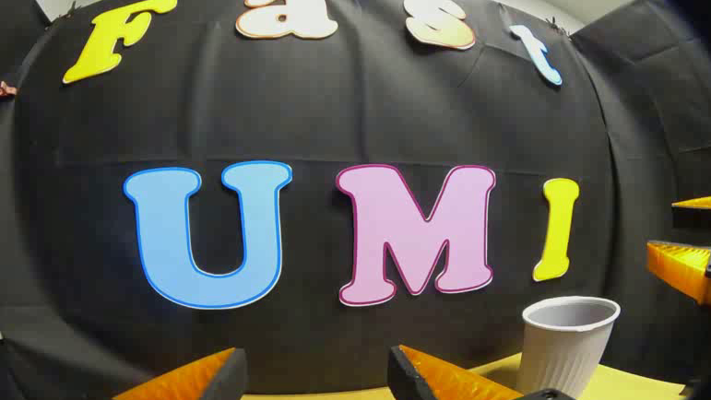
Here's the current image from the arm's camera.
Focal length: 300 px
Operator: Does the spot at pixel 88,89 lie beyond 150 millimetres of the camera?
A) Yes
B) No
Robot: A) Yes
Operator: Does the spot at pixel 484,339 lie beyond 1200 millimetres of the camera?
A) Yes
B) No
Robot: B) No
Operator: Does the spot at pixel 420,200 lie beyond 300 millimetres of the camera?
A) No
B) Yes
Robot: B) Yes
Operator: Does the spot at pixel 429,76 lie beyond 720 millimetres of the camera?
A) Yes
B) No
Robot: B) No
